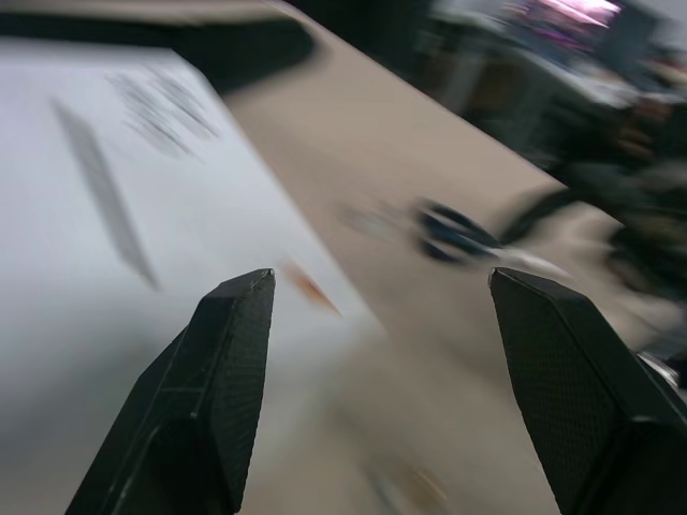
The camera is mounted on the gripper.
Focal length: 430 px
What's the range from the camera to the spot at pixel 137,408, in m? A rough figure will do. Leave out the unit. 0.06
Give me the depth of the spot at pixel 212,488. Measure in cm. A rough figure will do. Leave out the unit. 6
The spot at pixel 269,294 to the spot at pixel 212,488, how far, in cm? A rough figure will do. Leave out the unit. 4
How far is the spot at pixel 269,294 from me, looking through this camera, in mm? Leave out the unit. 100
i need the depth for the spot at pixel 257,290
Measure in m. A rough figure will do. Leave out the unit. 0.09
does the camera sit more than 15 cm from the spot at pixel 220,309 no
